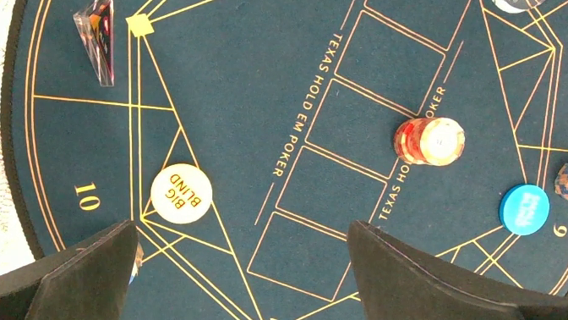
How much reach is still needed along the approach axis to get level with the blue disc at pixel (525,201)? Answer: 0.126 m
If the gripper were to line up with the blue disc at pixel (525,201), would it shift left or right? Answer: right
